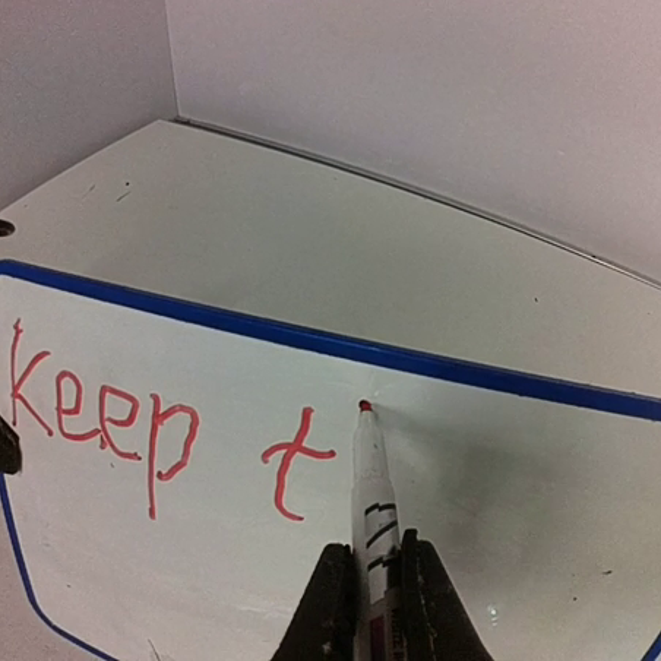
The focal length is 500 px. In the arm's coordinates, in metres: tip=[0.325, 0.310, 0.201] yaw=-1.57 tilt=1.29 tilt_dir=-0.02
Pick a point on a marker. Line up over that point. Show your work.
Marker: at (380, 642)
Where the gripper would land: (387, 564)
Gap right in the image: about -0.002 m
Gap up in the image: about -0.020 m
Image right, in the arm's axes = (cos(yaw), sin(yaw)) = (cos(-1.57), sin(-1.57)) = (0.001, -1.000)
Image up, in the arm's axes = (-sin(yaw), cos(yaw)) = (1.000, 0.001)
Move = gap right * image right + gap up * image up = -0.002 * (0.001, -1.000) + (-0.020) * (1.000, 0.001) = (-0.020, 0.002) m
Target = tip + move = (0.325, 0.310) + (-0.020, 0.002) = (0.305, 0.312) m
Distance to move = sqrt((-0.020)^2 + 0.002^2) = 0.02010 m
Lined up already (within 0.02 m)? 0.02010 >= 0.02, so no
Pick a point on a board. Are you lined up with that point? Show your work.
Board: at (176, 500)
Where the gripper would land: (387, 564)
Gap right in the image: about -0.071 m
Gap up in the image: about 0.041 m
Image right, in the arm's axes = (cos(yaw), sin(yaw)) = (cos(-1.57), sin(-1.57)) = (0.001, -1.000)
Image up, in the arm's axes = (-sin(yaw), cos(yaw)) = (1.000, 0.001)
Move = gap right * image right + gap up * image up = -0.071 * (0.001, -1.000) + 0.041 * (1.000, 0.001) = (0.041, 0.071) m
Target = tip + move = (0.325, 0.310) + (0.041, 0.071) = (0.366, 0.381) m
Distance to move = sqrt(0.041^2 + 0.071^2) = 0.082 m
Lined up (within 0.02 m)? 0.082 >= 0.02, so no
